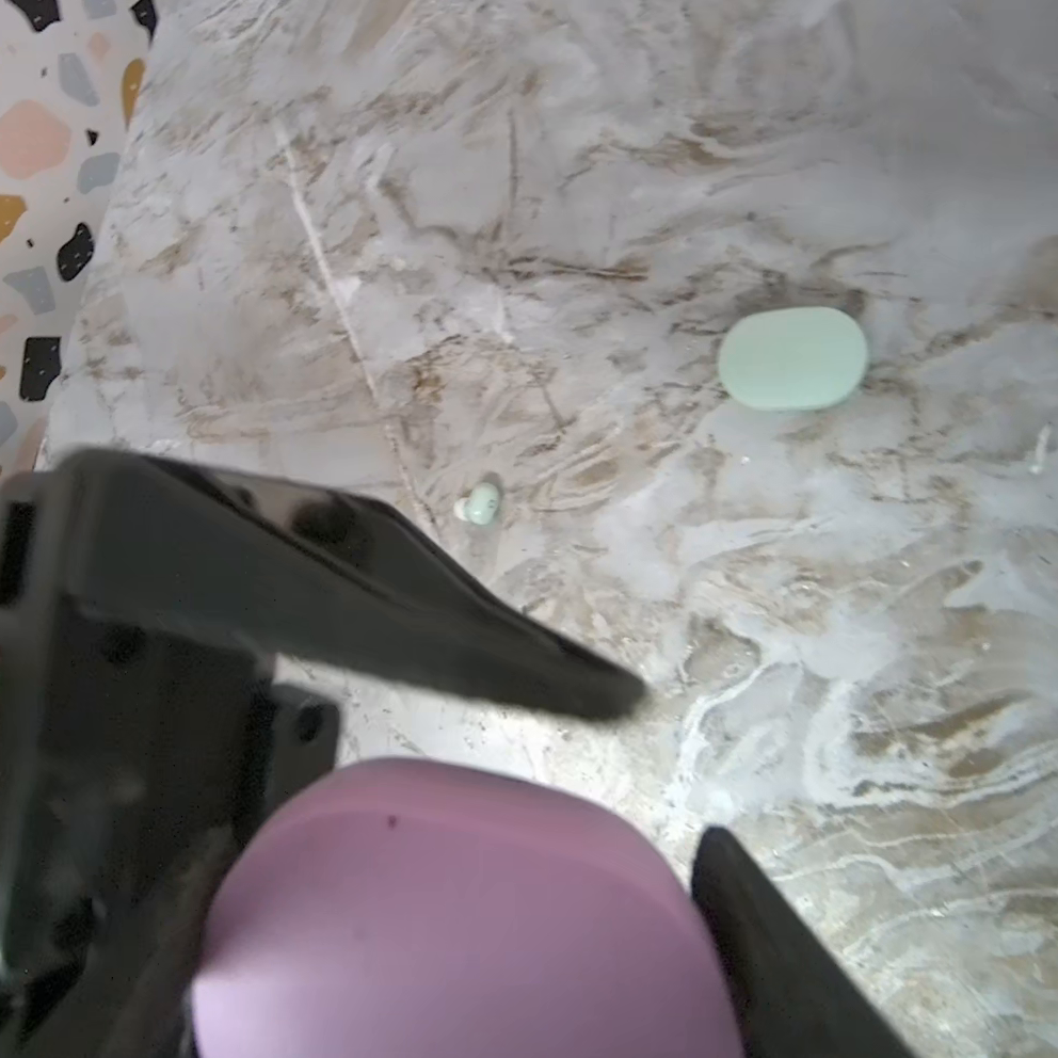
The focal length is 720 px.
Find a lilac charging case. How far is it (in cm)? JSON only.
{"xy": [454, 967], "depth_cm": 7.5}
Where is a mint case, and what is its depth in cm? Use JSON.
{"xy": [792, 356], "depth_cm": 30.9}
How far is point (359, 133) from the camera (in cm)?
45.7
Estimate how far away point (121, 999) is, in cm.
6.7
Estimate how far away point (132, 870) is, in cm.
11.5
